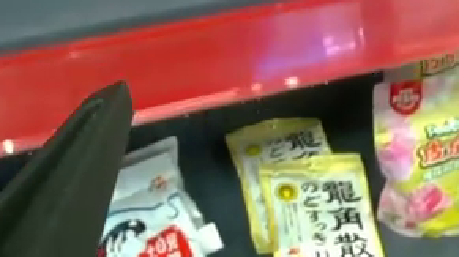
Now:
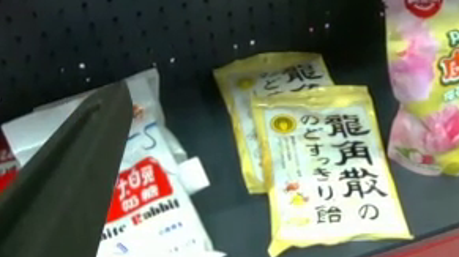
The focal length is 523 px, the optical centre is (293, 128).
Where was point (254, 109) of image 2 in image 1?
[261, 176]
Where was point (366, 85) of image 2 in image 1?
[359, 153]
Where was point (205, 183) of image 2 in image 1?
[220, 245]
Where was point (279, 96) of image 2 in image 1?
[283, 164]
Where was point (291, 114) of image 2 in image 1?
[293, 182]
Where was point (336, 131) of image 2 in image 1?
[332, 198]
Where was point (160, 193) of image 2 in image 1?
out of view
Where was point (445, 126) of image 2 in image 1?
[424, 200]
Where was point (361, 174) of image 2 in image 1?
[353, 238]
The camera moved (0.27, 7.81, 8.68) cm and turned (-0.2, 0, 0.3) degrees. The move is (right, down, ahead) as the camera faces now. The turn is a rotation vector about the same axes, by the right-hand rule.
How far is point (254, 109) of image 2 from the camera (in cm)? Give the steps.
Match in image 1: (261, 176)
Lens distortion: small
Corrected for the turn = (261, 176) rotated by (0.2, 0, -0.3) degrees = (261, 174)
Disparity in y = 174 - 109 = 65 px
Pixels from centre = 174 - 128 = 46 px
Depth = (focal length · move down - pixels from centre · move ahead) / disparity = (523 · 7.81 - 46 · 8.68) / 65 = (4084.63 - 399.28) / 65 = 3685.35 / 65 = 56.7 cm
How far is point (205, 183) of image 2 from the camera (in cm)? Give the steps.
Match in image 1: (220, 245)
Lens distortion: small
Corrected for the turn = (220, 245) rotated by (0.2, 0, -0.3) degrees = (221, 243)
Disparity in y = 243 - 183 = 60 px
Pixels from centre = 243 - 128 = 115 px
Depth = (focal length · move down - pixels from centre · move ahead) / disparity = (523 · 7.81 - 115 · 8.68) / 60 = (4084.63 - 998.2) / 60 = 3086.43 / 60 = 51.4 cm
